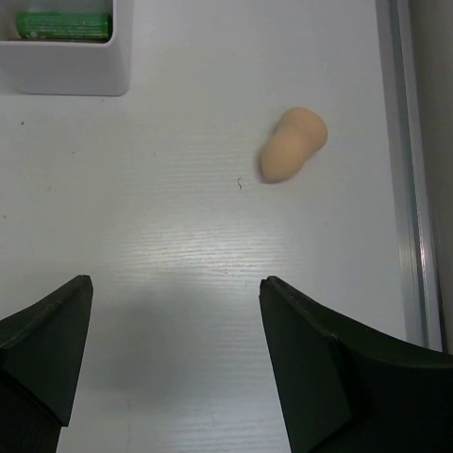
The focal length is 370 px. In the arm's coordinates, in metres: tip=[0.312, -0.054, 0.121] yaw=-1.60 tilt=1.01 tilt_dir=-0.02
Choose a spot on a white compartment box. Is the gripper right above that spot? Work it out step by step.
White compartment box: at (40, 66)
Going straight down, the gripper lands at: (179, 286)
Error right in the image ≈ -0.099 m
Error up in the image ≈ 0.155 m
Image right, in the arm's axes = (cos(yaw), sin(yaw)) = (cos(-1.60), sin(-1.60)) = (-0.029, -1.000)
Image up, in the arm's axes = (-sin(yaw), cos(yaw)) = (1.000, -0.029)
Move = error right * image right + error up * image up = -0.099 * (-0.029, -1.000) + 0.155 * (1.000, -0.029) = (0.158, 0.095) m
New position = tip + move = (0.312, -0.054) + (0.158, 0.095) = (0.470, 0.041) m
Distance to move = sqrt(0.158^2 + 0.095^2) = 0.184 m
Lined up (within 0.02 m)? 0.184 >= 0.02, so no
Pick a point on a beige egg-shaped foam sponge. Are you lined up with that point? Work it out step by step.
Beige egg-shaped foam sponge: at (302, 134)
Going straight down, the gripper lands at: (179, 286)
Error right in the image ≈ 0.090 m
Error up in the image ≈ 0.109 m
Image right, in the arm's axes = (cos(yaw), sin(yaw)) = (cos(-1.60), sin(-1.60)) = (-0.029, -1.000)
Image up, in the arm's axes = (-sin(yaw), cos(yaw)) = (1.000, -0.029)
Move = error right * image right + error up * image up = 0.090 * (-0.029, -1.000) + 0.109 * (1.000, -0.029) = (0.106, -0.093) m
New position = tip + move = (0.312, -0.054) + (0.106, -0.093) = (0.418, -0.147) m
Distance to move = sqrt(0.106^2 + (-0.093)^2) = 0.141 m
Lined up (within 0.02 m)? 0.141 >= 0.02, so no
